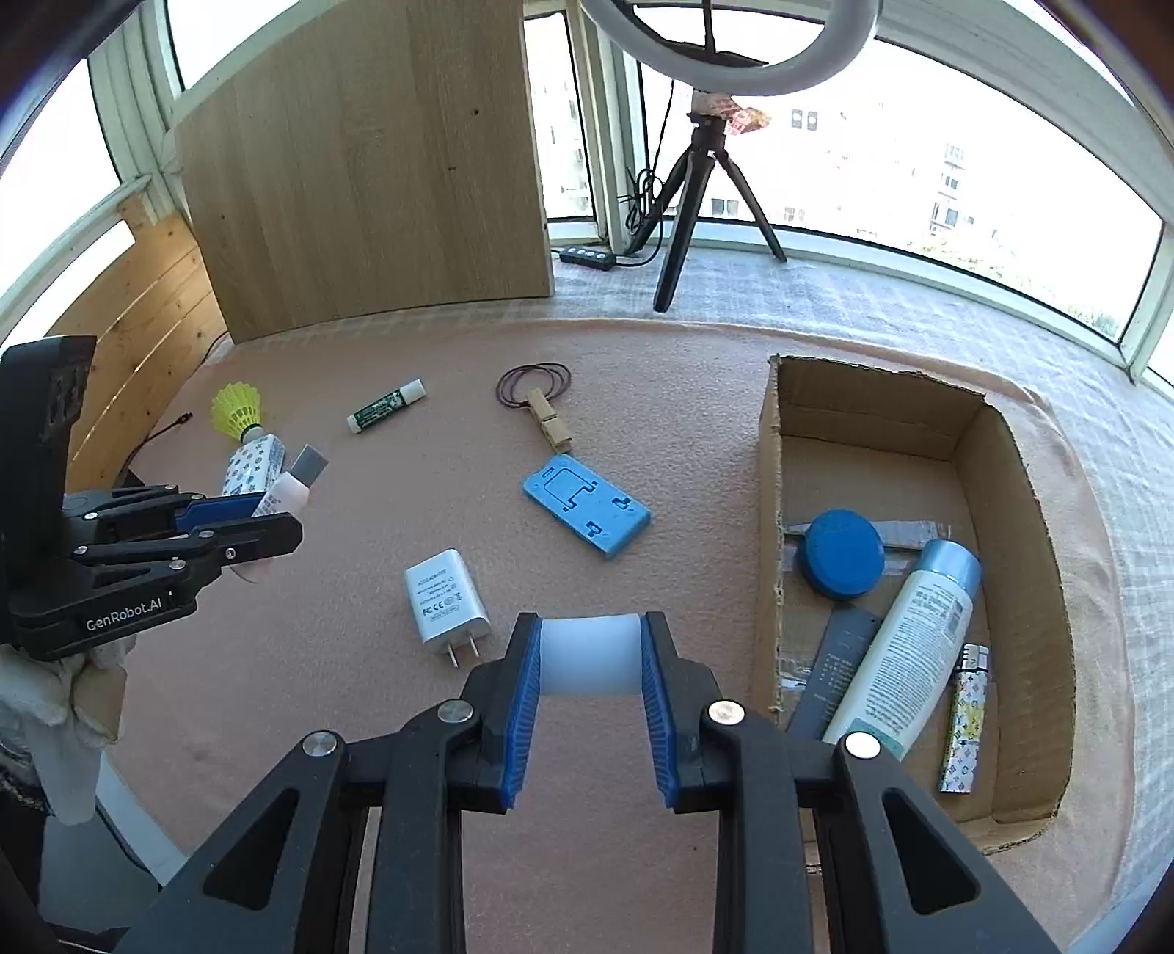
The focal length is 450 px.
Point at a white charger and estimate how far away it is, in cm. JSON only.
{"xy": [446, 606], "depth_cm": 22.1}
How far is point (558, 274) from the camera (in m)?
0.45
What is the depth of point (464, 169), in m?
0.33
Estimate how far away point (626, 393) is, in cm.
32.4
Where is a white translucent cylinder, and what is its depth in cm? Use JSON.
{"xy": [588, 655], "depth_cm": 11.2}
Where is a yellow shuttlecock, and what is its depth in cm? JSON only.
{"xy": [237, 412], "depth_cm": 33.9}
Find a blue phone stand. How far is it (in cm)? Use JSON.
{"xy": [585, 503], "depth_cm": 26.6}
